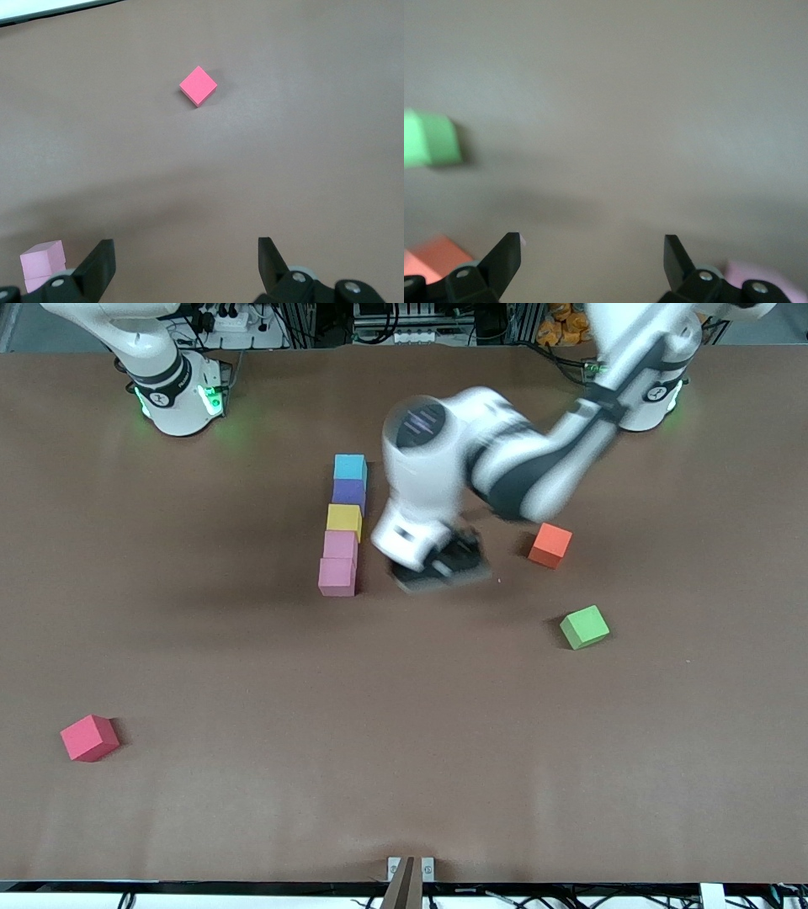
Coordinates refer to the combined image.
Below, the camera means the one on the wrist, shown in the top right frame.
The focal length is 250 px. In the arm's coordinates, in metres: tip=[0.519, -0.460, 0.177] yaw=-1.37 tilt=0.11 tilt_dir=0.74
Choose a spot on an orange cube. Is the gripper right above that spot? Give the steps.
Orange cube: pixel (435, 255)
Going straight down, the gripper lands at: (608, 198)
Gap right in the picture ≈ -0.234 m
Gap up in the picture ≈ -0.072 m
Picture right, in the arm's axes = (cos(yaw), sin(yaw)) = (cos(-1.37), sin(-1.37)) = (0.199, -0.980)
Picture up, in the arm's axes = (-sin(yaw), cos(yaw)) = (0.980, 0.199)
Move = gap right × picture right + gap up × picture up = -0.234 × (0.199, -0.980) + (-0.072) × (0.980, 0.199) = (-0.117, 0.215) m
Target = tip + move = (0.519, -0.460) + (-0.117, 0.215) = (0.402, -0.245) m
Distance to move = √((-0.117)² + 0.215²) = 0.245 m
Lined up (within 0.02 m)? 0.245 ≥ 0.02, so no
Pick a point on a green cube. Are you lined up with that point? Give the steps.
Green cube: pixel (429, 138)
Going straight down, the gripper lands at: (608, 198)
Gap right in the picture ≈ -0.222 m
Gap up in the picture ≈ 0.086 m
Picture right, in the arm's axes = (cos(yaw), sin(yaw)) = (cos(-1.37), sin(-1.37)) = (0.199, -0.980)
Picture up, in the arm's axes = (-sin(yaw), cos(yaw)) = (0.980, 0.199)
Move = gap right × picture right + gap up × picture up = -0.222 × (0.199, -0.980) + 0.086 × (0.980, 0.199) = (0.040, 0.235) m
Target = tip + move = (0.519, -0.460) + (0.040, 0.235) = (0.559, -0.225) m
Distance to move = √(0.040² + 0.235²) = 0.238 m
Lined up (within 0.02 m)? 0.238 ≥ 0.02, so no
